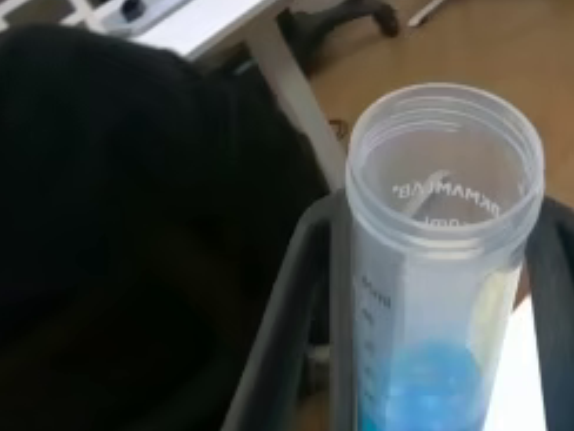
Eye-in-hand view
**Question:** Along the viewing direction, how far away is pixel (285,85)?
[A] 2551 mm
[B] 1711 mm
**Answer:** B

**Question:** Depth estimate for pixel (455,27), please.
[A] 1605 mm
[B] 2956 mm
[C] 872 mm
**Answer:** B

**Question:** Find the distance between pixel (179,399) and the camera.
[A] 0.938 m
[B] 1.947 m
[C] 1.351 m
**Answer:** A

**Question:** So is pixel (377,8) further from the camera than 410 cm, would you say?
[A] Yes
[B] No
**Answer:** B

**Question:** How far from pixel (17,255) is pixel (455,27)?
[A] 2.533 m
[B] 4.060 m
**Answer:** A

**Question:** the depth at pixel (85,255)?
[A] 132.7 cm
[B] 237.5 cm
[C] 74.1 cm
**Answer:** C

